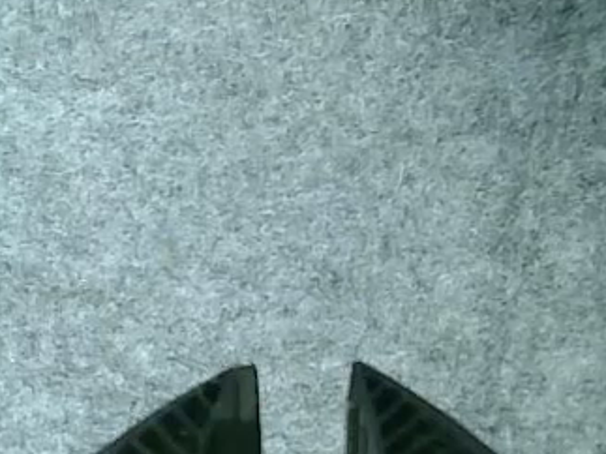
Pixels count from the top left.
- the spot at pixel (490, 190) distance to camera: 222 mm
- camera proximity the spot at pixel (60, 357) vs the spot at pixel (361, 119): The spot at pixel (361, 119)
- the spot at pixel (363, 203) depth estimate: 230 mm
- the spot at pixel (533, 370) distance from lens: 231 mm
- lens-to-spot at pixel (421, 19) distance: 216 mm
- distance from camera to the spot at pixel (567, 66): 212 mm
